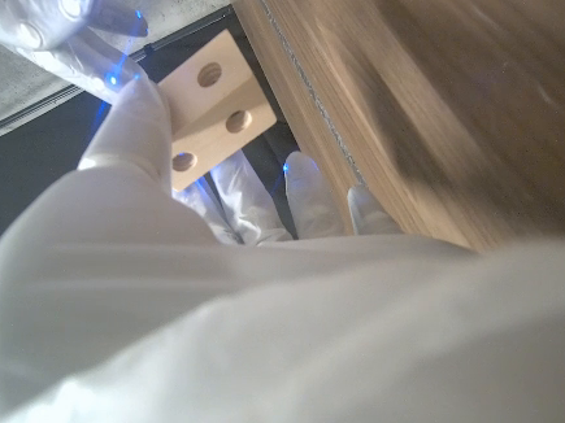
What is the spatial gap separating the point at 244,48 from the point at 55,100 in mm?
589

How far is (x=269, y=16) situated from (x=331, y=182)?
22.7cm

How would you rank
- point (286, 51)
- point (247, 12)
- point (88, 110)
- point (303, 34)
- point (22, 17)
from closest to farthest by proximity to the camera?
1. point (22, 17)
2. point (303, 34)
3. point (286, 51)
4. point (247, 12)
5. point (88, 110)

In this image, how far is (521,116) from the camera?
9.9cm

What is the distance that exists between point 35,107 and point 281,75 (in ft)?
2.67

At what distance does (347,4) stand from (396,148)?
8.7cm

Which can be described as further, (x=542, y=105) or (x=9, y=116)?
(x=9, y=116)

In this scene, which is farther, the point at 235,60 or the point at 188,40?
the point at 188,40

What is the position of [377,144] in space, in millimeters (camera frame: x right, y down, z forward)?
(69, -45, 220)

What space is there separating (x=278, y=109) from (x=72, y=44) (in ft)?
1.66

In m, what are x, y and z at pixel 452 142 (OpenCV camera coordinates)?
(0.077, -0.029, 0.137)

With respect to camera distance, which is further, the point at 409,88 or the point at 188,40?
the point at 188,40

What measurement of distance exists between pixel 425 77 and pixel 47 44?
0.659 feet

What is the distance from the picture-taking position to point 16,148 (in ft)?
2.62

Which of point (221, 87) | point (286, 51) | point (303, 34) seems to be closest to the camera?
point (221, 87)

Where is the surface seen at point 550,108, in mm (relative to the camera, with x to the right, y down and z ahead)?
(78, -27, 90)

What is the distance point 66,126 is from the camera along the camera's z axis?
2.586 ft

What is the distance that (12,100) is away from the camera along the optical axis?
818 millimetres

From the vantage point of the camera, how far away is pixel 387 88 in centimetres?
17.5

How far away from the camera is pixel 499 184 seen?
120 millimetres

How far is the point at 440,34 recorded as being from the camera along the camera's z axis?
0.391 feet

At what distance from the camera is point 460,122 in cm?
12.8

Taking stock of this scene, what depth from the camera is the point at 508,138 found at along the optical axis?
108mm
